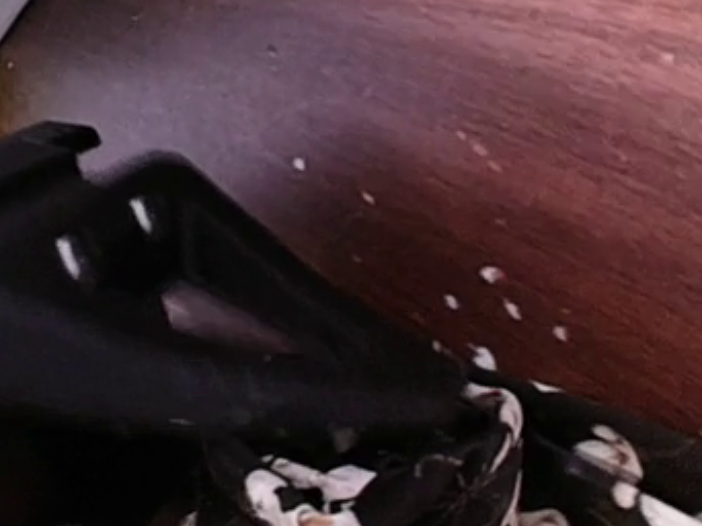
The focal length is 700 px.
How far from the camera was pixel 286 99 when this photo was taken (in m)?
0.154

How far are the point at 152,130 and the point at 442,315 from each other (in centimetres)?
11.8

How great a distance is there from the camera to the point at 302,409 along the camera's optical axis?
0.313 ft

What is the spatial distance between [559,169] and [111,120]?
16.7 cm

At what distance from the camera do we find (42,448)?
0.369 ft

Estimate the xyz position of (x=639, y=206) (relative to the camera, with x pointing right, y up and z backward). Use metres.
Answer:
(0.043, 0.008, -0.097)

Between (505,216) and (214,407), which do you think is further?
(505,216)

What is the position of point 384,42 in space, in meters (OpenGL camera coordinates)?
(0.007, 0.043, -0.131)

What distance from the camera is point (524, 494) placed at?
0.346ft

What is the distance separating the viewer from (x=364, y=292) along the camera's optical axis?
0.142 meters

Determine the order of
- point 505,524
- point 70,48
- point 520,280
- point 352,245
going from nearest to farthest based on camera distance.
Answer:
point 505,524 < point 520,280 < point 352,245 < point 70,48

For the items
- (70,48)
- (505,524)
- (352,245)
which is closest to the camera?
(505,524)

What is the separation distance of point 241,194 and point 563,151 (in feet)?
0.290

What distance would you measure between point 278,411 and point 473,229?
48mm

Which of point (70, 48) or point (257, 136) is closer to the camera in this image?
point (257, 136)

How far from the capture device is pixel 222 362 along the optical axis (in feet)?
0.313

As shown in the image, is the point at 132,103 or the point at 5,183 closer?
the point at 5,183

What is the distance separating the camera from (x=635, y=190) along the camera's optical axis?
0.098m

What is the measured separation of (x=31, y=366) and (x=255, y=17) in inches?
4.10

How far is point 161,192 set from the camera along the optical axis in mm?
121

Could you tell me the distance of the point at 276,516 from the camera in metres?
0.083

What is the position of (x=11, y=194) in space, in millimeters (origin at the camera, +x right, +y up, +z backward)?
(-60, 11, -113)

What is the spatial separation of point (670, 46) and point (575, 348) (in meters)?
0.049
